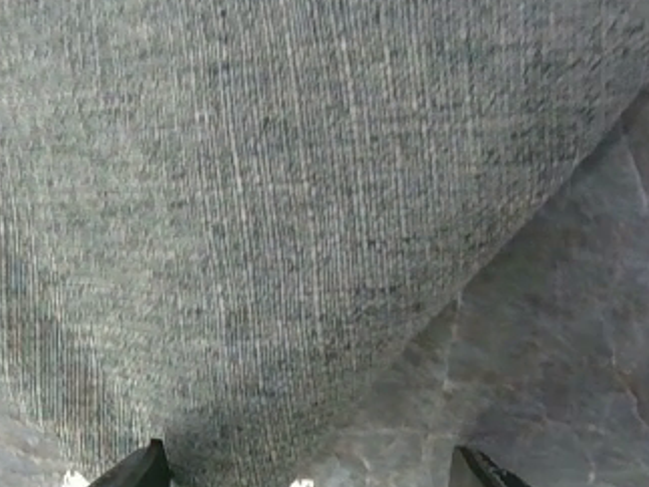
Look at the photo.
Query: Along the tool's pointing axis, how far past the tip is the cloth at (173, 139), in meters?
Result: Close to 0.035 meters.
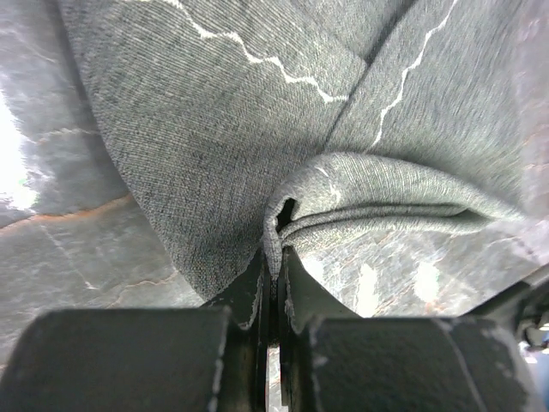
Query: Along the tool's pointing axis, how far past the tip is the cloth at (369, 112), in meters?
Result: Close to 0.062 meters.
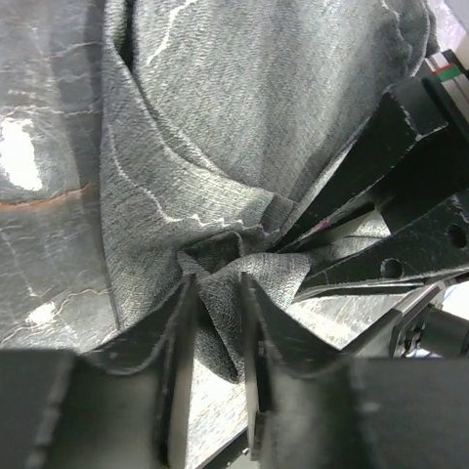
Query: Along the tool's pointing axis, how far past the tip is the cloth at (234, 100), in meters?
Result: Close to 0.077 meters.
